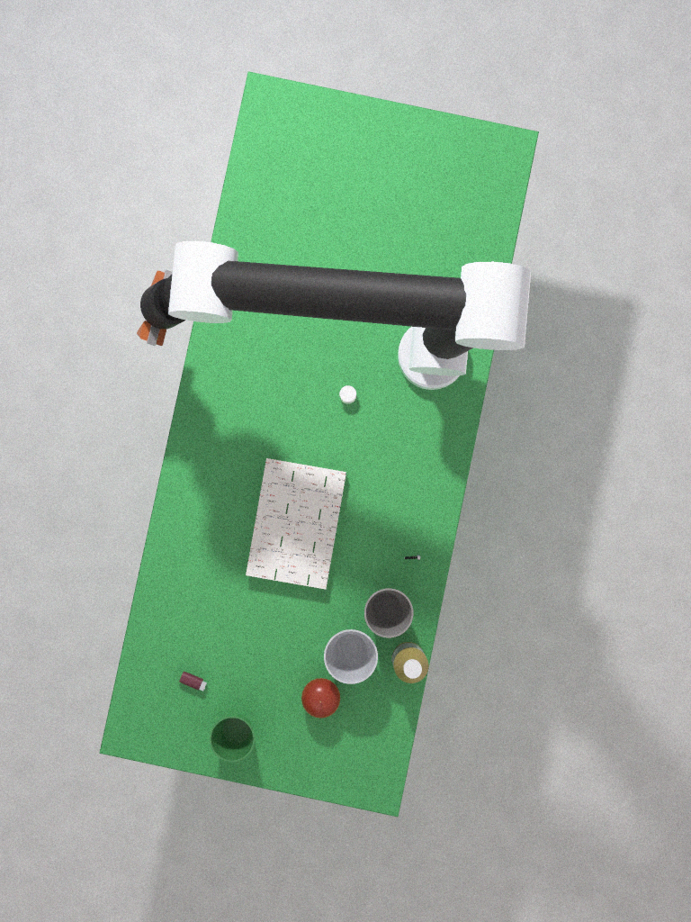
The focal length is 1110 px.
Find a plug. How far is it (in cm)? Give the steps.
Location: (192, 681)
Edge pixels: (181, 676), (205, 686)
Size in pixels = sqrt((205 - 181)^2 + (686 - 676)^2) = 26 px
Actual size: about 4.6 cm
Depth = focal length * actual size / size in pixels = 1110 * 4.6 / 26 = 196.4 cm
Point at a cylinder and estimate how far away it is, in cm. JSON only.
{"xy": [347, 394], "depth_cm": 195.7}
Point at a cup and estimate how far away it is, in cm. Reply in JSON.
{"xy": [232, 737], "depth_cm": 195.5}
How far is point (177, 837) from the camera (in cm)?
259.8
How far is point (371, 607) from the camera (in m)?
1.952
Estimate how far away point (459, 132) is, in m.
2.008
